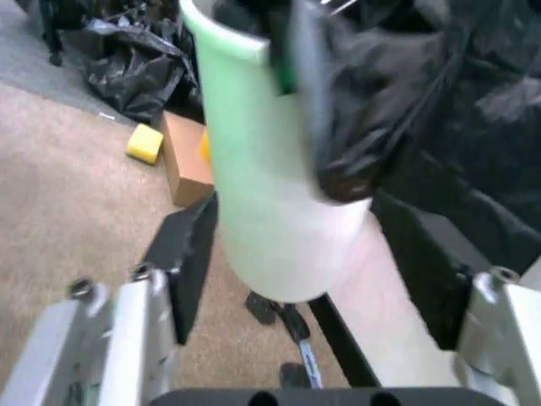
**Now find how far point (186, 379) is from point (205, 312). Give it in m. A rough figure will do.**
0.09 metres

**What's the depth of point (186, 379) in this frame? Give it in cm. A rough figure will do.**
39 centimetres

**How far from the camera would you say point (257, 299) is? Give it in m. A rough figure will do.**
0.54 metres

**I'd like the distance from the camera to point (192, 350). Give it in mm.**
419 millimetres

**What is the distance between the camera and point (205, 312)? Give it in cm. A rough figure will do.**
47 centimetres

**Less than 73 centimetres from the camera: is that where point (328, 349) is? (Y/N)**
Y

